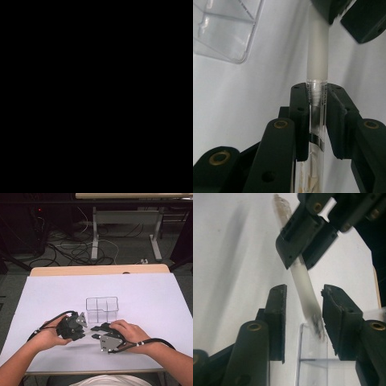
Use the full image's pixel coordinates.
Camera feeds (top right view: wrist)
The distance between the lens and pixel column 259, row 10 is 7 inches.
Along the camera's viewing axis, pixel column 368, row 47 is 6 inches out.
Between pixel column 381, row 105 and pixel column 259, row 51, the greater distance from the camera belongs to pixel column 259, row 51.
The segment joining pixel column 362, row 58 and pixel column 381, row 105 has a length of 2 inches.
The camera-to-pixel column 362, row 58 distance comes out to 6 inches.
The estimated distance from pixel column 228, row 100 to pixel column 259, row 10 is 4 inches.
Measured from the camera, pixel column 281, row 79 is 6 inches away.
